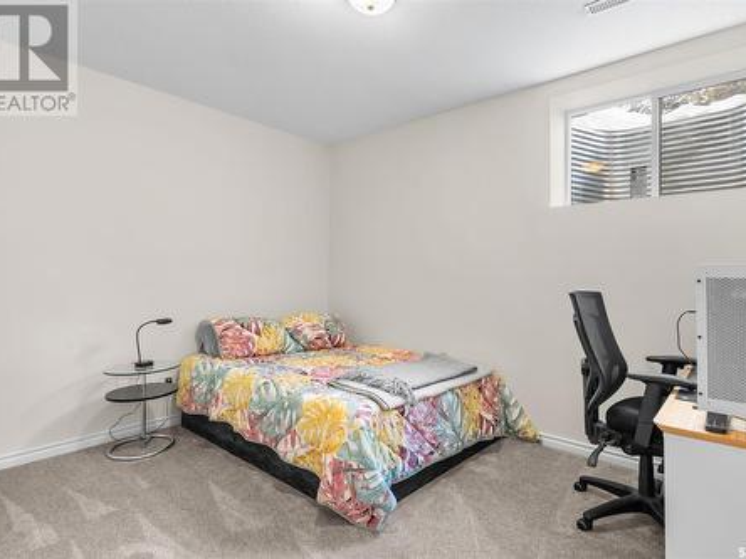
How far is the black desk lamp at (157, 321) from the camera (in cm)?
291.0
